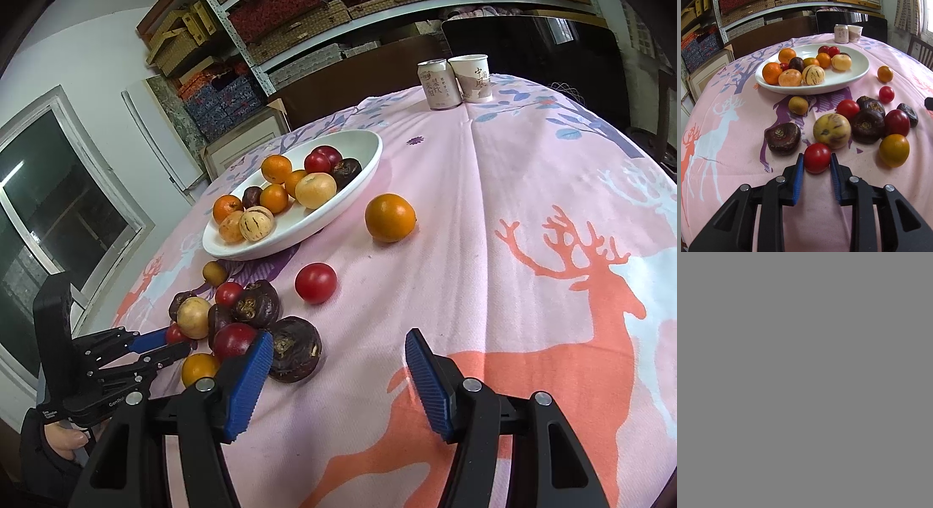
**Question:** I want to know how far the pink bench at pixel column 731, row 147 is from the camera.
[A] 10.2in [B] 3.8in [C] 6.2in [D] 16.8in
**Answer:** [C]

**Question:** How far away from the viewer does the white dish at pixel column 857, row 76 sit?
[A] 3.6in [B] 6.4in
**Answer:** [B]

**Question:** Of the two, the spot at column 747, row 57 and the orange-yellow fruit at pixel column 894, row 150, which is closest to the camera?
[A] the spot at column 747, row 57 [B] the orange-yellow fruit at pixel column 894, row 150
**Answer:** [B]

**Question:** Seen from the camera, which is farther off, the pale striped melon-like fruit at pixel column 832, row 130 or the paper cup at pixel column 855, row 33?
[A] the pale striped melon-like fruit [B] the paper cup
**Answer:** [B]

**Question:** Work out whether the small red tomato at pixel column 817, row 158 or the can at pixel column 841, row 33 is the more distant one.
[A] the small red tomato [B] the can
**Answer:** [B]

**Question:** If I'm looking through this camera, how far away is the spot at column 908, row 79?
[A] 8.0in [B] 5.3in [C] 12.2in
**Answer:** [A]

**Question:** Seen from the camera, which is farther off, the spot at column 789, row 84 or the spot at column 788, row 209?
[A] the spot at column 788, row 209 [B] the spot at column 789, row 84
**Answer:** [B]

